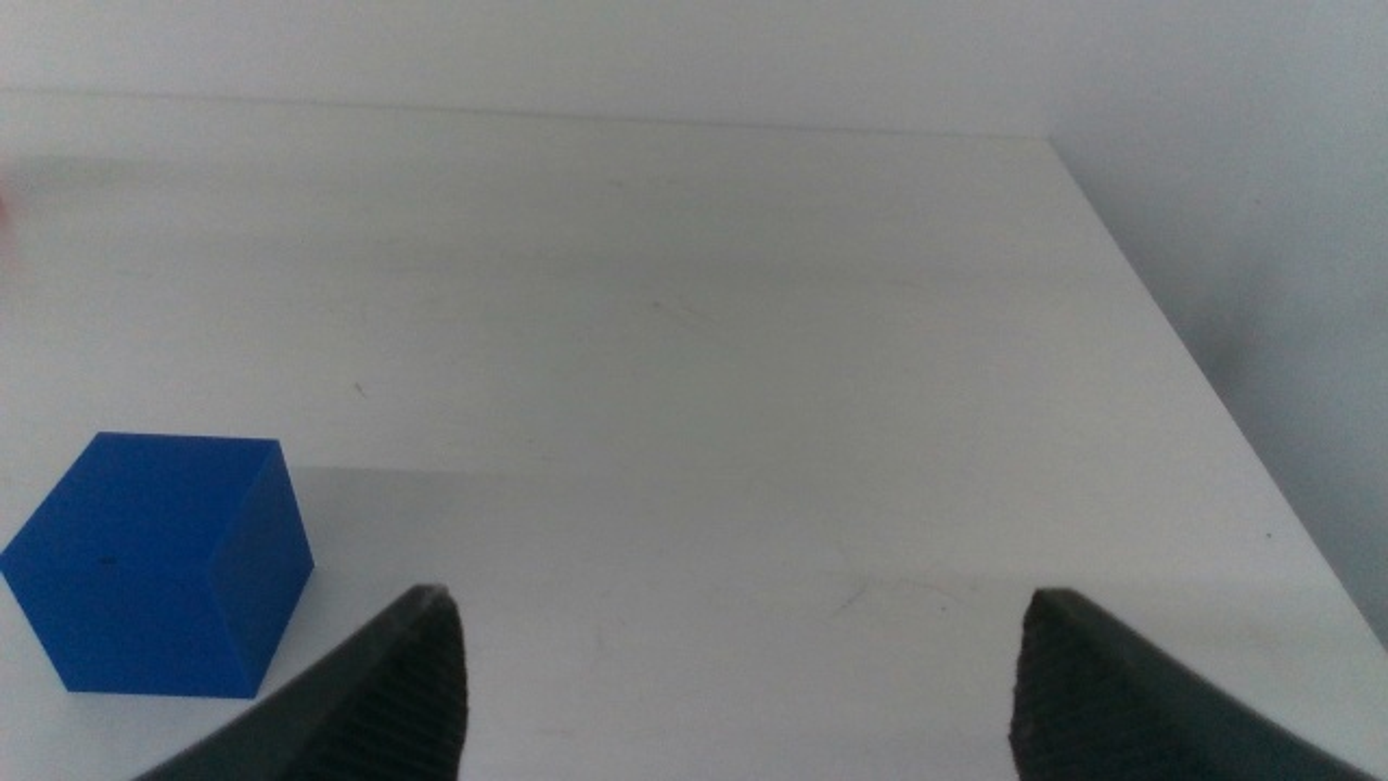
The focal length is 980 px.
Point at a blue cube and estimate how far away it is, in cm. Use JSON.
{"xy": [159, 567], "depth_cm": 23.9}
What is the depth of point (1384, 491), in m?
0.49
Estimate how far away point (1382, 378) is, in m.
0.50
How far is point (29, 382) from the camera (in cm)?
37.7
